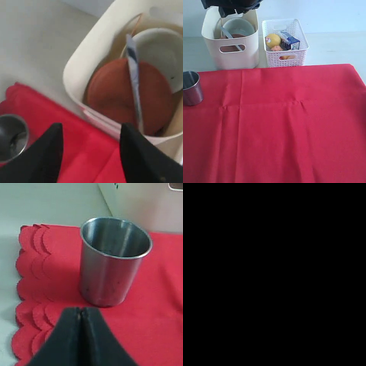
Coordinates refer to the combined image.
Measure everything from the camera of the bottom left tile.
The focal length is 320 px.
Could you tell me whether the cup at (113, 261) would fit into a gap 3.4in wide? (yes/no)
yes
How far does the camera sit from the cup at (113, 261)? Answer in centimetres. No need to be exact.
30cm
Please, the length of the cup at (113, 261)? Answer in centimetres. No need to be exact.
10cm
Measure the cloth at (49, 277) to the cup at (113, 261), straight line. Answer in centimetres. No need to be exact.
11cm
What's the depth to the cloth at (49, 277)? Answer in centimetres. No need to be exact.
38cm
